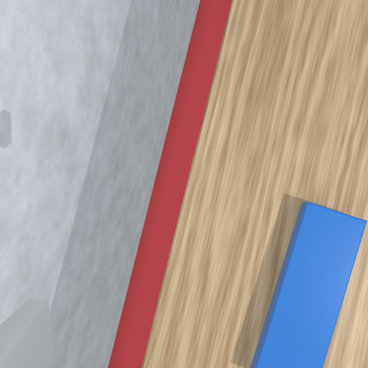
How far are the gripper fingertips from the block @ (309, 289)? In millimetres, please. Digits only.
278

